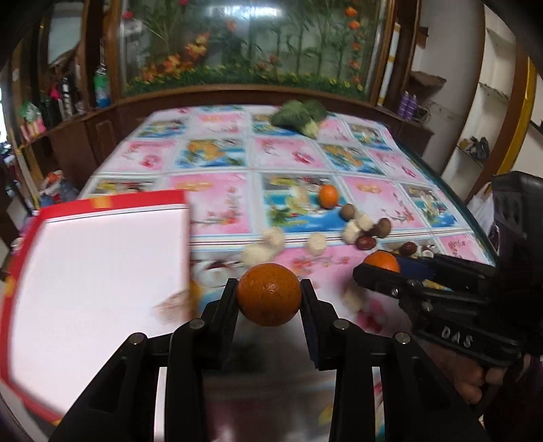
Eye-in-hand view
The real width of the orange fruit at x=268, y=289 is roughly 33 millimetres.
The direct distance between the red-rimmed white tray at x=95, y=266 and the orange fruit at x=268, y=289 works out to 203 millimetres.
